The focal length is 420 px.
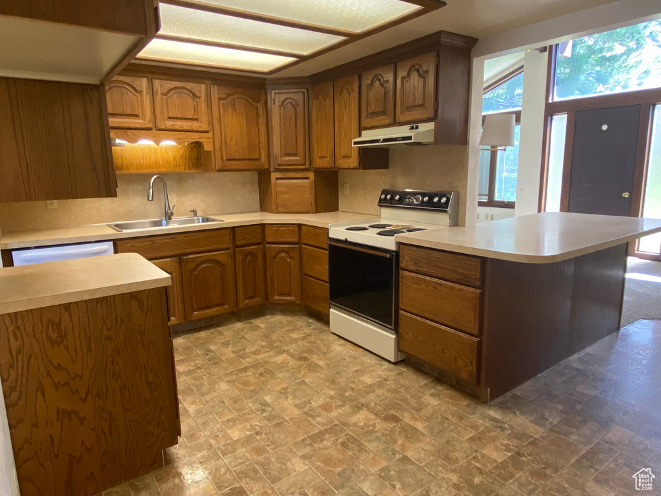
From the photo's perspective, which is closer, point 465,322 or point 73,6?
point 73,6

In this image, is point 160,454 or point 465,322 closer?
point 160,454

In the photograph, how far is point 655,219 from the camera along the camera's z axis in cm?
285

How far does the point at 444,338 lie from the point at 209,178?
8.95 ft

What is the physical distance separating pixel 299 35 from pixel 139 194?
199cm

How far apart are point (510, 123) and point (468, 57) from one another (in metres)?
1.25

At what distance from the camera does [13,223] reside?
316cm

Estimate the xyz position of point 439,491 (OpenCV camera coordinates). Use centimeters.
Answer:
(45, 100, 171)

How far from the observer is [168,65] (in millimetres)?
3307

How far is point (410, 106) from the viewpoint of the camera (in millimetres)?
2977

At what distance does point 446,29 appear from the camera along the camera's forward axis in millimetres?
2705

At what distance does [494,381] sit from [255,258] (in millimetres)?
2231

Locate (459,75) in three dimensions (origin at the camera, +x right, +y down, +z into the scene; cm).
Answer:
(90, -121, 291)

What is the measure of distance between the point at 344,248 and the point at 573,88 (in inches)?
204

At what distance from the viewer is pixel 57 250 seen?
2846 millimetres

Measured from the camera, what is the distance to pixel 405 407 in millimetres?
2328

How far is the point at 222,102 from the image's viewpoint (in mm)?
3689

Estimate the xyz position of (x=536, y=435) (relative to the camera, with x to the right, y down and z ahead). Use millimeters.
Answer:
(1019, 926, 2051)

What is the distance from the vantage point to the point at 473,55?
2965 millimetres

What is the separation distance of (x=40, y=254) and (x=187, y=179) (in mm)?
1458

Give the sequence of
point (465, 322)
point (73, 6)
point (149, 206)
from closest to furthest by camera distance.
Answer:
point (73, 6)
point (465, 322)
point (149, 206)

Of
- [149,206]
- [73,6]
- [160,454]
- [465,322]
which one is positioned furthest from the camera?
[149,206]

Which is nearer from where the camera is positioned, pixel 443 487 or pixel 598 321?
pixel 443 487
